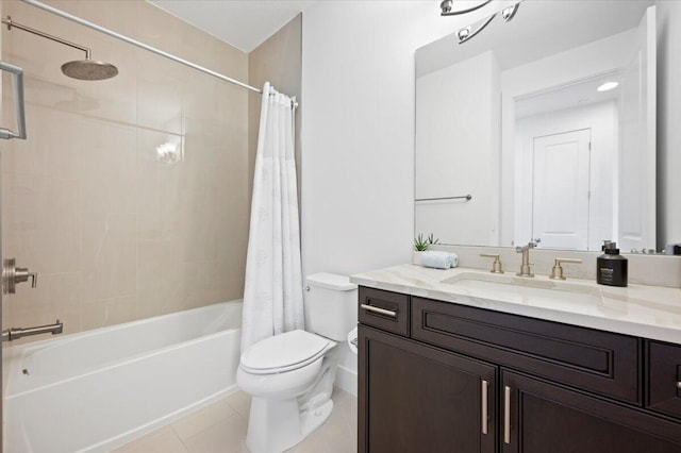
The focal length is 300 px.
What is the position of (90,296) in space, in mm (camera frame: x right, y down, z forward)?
(-1626, 454, 1962)

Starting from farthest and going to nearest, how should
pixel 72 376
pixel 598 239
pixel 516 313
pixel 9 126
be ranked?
pixel 9 126
pixel 72 376
pixel 598 239
pixel 516 313

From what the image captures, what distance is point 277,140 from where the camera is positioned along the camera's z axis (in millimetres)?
2100

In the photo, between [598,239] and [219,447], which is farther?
[219,447]

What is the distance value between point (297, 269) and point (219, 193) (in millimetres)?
1084

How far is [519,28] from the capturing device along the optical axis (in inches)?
53.8

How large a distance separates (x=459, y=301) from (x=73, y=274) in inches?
89.4

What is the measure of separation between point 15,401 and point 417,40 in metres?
2.55

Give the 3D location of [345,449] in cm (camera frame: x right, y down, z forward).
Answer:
(2, 112, 151)

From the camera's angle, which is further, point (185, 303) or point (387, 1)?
point (185, 303)

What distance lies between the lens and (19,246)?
5.61 feet

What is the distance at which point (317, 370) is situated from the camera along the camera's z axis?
1.57m

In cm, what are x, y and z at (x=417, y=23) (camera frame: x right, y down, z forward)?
(42, -112, 166)

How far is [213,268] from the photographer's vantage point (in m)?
2.61

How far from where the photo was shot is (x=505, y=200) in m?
1.42

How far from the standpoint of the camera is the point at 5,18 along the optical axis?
165 cm

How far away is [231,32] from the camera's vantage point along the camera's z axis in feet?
8.29

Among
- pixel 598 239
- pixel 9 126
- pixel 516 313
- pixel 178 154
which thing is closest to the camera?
pixel 516 313

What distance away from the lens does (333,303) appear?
180cm

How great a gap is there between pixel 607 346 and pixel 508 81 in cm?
119

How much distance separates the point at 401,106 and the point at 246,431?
2.02 meters

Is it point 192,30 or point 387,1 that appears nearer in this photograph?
point 387,1

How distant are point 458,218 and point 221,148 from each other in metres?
2.09
